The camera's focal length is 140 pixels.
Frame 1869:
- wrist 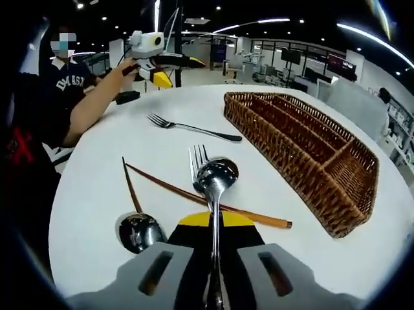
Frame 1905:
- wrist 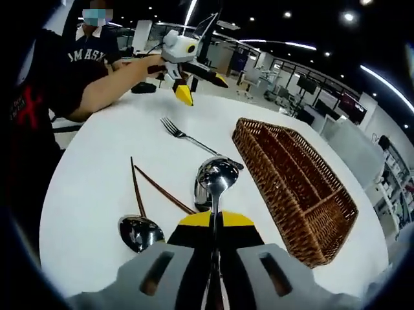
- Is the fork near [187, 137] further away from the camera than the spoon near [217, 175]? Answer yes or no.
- yes
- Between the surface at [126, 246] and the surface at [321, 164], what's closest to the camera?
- The surface at [126, 246] is closer to the camera.
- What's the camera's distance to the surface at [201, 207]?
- That's 17.2 cm.
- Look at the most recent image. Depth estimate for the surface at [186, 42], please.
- Depth: 23.1 cm.
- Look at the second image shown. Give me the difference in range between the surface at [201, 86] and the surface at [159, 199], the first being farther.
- About 328.2 cm.
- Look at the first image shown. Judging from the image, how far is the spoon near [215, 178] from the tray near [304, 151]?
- Close to 10.8 cm.
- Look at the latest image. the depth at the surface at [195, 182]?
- It's about 20.8 cm away.
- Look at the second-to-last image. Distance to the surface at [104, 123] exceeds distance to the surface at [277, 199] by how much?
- 13.2 cm.
